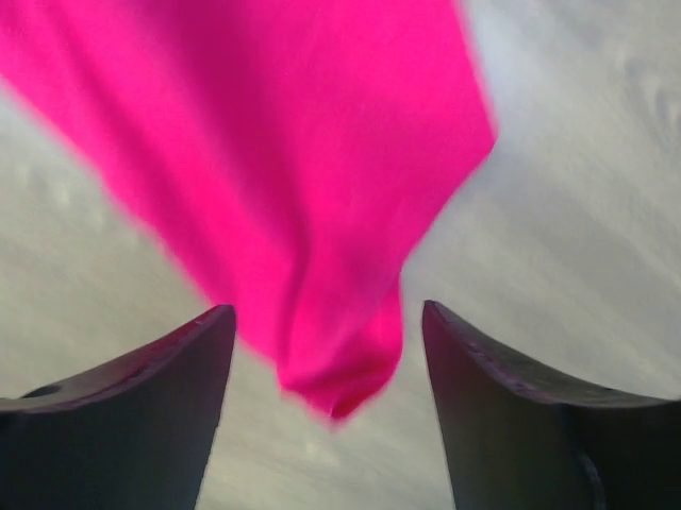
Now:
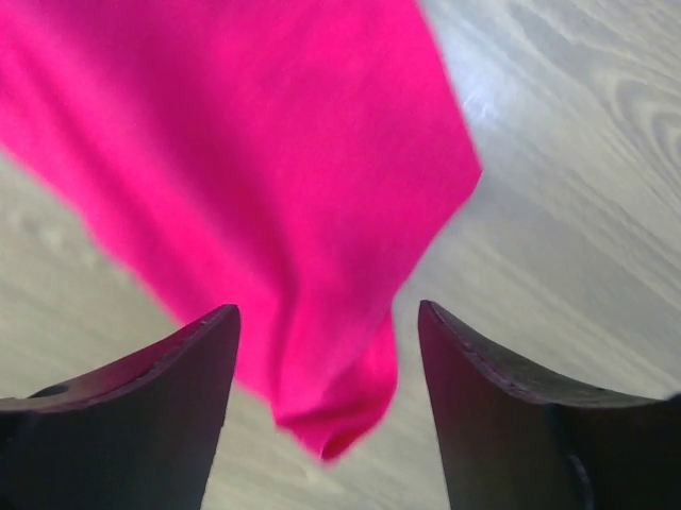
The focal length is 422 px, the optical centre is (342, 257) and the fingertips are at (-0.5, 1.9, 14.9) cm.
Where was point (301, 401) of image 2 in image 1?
[309, 364]
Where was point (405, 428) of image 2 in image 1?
[407, 402]
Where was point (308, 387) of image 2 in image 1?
[315, 351]
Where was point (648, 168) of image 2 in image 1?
[650, 141]
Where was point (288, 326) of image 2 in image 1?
[300, 290]
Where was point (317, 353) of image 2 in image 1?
[326, 319]
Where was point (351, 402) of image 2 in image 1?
[358, 366]
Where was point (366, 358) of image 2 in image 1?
[372, 327]
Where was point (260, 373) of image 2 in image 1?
[269, 335]
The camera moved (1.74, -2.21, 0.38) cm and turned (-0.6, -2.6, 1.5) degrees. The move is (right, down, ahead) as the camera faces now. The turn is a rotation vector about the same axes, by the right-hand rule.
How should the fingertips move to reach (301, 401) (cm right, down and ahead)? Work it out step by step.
In image 1: (309, 364)
Lens distortion: small
With the camera's turn undone = (309, 364) rotated by (0.6, 2.6, -1.5) degrees = (331, 360)
Disparity in y = 360 - 401 = -41 px
Pixels from centre = 360 - 257 = 103 px
Depth = (focal length · move down - pixels from centre · move ahead) / disparity = (422 · (-2.21) - 103 · 0.38) / (-41) = (-932.62 - 39.14) / (-41) = -971.76 / (-41) = 23.7 cm
Right of the camera = (x - centre x) · depth / focal length = (301 - 342) · 23.7 / 422 = -2.3 cm
Down from the camera = (y - centre y) · depth / focal length = (401 - 257) · 23.7 / 422 = 8.1 cm
From the fingertips = (right, down, depth) - fingertips = (-2.3, 8.1, 23.7) - (-0.5, 1.9, 14.9) = (-1.8, 6.2, 8.8) cm
Would closing now pinch that exact spot? no
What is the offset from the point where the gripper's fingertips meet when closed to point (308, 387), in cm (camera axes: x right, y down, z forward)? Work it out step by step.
In image 1: (315, 351)
Lens distortion: small
With the camera's turn undone = (315, 351) rotated by (0.6, 2.6, -1.5) degrees = (337, 347)
Disparity in y = 347 - 387 = -40 px
Pixels from centre = 347 - 257 = 90 px
Depth = (focal length · move down - pixels from centre · move ahead) / disparity = (422 · (-2.21) - 90 · 0.38) / (-40) = (-932.62 - 34.2) / (-40) = -966.82 / (-40) = 24.2 cm
Right of the camera = (x - centre x) · depth / focal length = (308 - 342) · 24.2 / 422 = -1.9 cm
Down from the camera = (y - centre y) · depth / focal length = (387 - 257) · 24.2 / 422 = 7.5 cm
From the fingertips = (right, down, depth) - fingertips = (-1.9, 7.5, 24.2) - (-0.5, 1.9, 14.9) = (-1.4, 5.6, 9.3) cm
Would closing now pinch that exact spot? no
